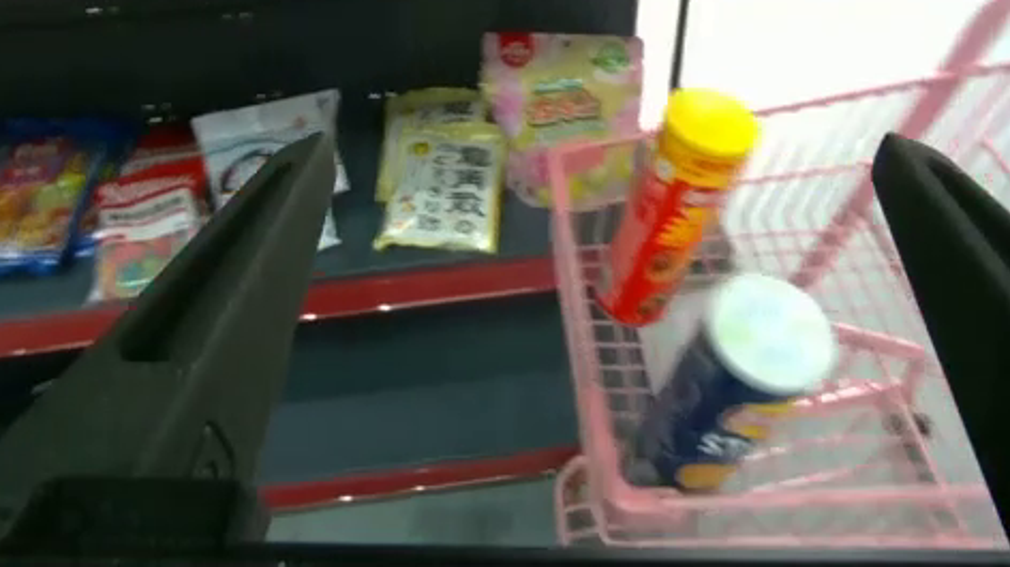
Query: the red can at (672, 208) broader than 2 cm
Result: Yes
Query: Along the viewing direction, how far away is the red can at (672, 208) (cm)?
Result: 48.7 cm.
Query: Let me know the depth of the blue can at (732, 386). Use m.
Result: 0.333 m or so.
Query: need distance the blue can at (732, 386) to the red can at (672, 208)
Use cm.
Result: Around 17.4 cm, point to point.
